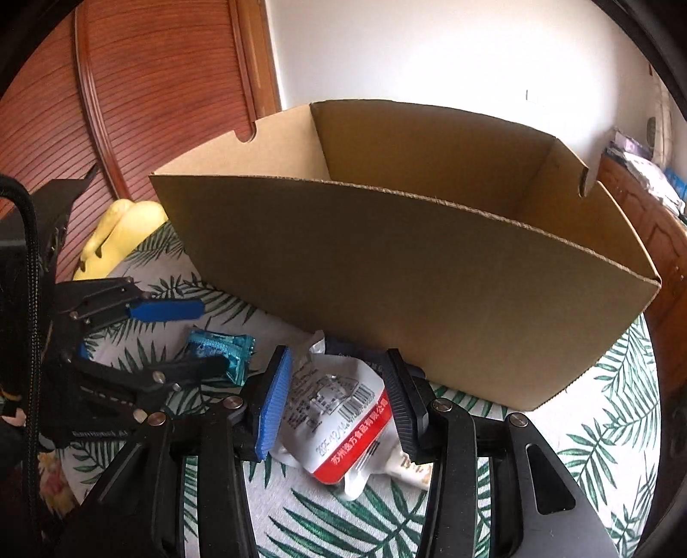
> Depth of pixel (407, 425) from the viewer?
~7.4 cm.
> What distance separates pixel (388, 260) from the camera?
~9.5 cm.
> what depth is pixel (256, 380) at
~9.1 cm.
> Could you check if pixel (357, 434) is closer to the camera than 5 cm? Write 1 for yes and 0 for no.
0
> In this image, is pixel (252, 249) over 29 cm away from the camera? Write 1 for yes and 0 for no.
0
